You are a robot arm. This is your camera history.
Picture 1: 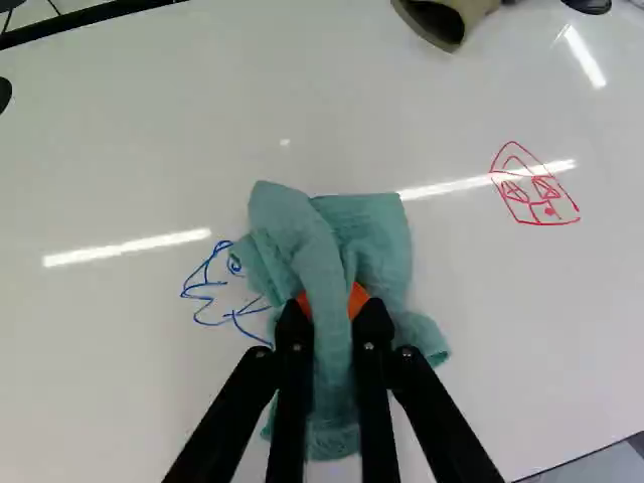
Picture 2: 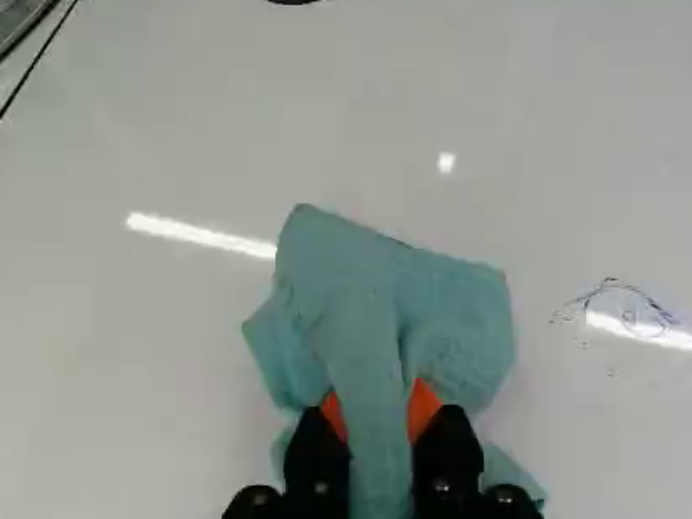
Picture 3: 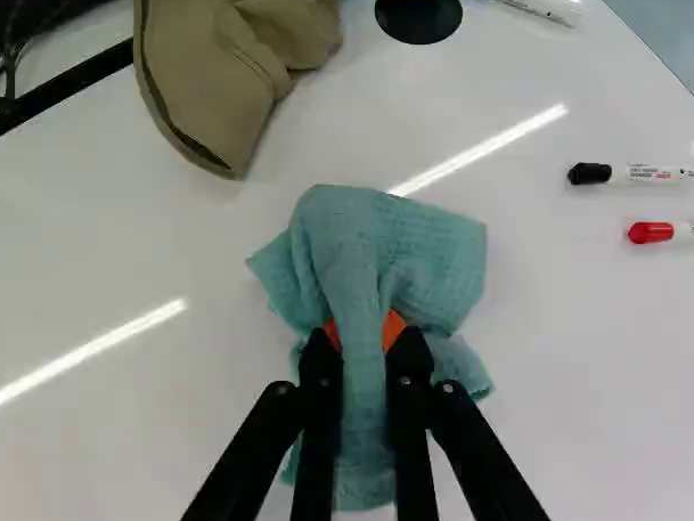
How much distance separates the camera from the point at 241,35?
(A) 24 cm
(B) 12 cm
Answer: (A) 24 cm
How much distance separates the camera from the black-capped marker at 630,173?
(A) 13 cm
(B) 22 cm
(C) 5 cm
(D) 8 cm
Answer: (B) 22 cm
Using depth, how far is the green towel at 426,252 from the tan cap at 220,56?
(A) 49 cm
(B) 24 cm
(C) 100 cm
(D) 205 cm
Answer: (B) 24 cm
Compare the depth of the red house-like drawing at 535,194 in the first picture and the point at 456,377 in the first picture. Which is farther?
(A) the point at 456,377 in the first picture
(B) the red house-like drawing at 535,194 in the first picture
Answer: (B) the red house-like drawing at 535,194 in the first picture
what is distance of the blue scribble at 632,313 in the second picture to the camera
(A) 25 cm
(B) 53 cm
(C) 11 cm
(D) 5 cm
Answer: (A) 25 cm
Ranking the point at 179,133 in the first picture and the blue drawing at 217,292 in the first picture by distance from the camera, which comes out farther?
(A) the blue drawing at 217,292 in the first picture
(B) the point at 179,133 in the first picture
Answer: (B) the point at 179,133 in the first picture
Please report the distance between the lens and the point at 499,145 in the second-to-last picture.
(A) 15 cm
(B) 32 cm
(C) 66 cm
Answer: (B) 32 cm
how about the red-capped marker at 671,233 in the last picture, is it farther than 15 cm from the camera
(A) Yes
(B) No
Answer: (A) Yes
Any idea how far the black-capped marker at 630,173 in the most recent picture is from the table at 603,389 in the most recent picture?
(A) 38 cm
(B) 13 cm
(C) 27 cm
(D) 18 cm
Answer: (D) 18 cm
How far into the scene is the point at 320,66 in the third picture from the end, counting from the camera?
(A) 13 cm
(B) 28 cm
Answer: (B) 28 cm
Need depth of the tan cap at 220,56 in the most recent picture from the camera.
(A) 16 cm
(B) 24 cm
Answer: (B) 24 cm
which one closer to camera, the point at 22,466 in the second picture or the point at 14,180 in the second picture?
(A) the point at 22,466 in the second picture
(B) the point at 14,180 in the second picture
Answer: (A) the point at 22,466 in the second picture
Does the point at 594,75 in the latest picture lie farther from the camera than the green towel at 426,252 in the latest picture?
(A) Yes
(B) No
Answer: (A) Yes
